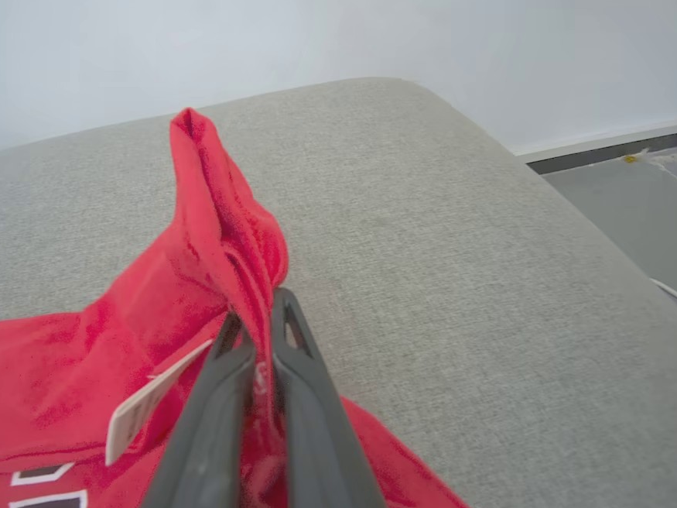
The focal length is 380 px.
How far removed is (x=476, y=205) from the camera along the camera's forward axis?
0.850 ft

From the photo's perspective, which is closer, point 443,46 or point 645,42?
point 443,46

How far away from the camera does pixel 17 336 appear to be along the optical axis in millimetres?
159

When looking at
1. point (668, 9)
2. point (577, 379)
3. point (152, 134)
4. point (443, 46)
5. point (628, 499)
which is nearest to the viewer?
point (628, 499)

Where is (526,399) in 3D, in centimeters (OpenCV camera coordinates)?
(8.0, 6.2, 16.8)

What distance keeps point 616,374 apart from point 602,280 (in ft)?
0.190

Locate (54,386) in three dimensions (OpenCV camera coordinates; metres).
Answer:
(-0.124, 0.058, 0.144)

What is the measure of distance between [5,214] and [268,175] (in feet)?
0.626

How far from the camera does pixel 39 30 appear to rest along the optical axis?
16.23 inches

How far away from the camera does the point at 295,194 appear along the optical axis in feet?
0.855

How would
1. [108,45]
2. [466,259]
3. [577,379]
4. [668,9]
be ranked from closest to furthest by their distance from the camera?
[577,379] → [466,259] → [108,45] → [668,9]

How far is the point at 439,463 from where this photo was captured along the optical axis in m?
0.148

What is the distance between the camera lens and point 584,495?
142mm

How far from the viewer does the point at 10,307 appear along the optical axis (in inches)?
7.12

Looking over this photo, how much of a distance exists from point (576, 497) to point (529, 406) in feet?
0.117

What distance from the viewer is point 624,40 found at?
670 millimetres

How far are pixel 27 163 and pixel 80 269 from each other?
17.4cm

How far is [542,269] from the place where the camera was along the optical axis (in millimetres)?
222

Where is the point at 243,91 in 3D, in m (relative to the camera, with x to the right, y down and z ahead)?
(-0.132, -0.225, 0.534)

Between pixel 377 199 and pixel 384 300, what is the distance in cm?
8.4

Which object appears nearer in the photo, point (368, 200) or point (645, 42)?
point (368, 200)

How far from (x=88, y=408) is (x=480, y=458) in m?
0.161

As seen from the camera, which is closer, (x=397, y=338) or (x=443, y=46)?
(x=397, y=338)
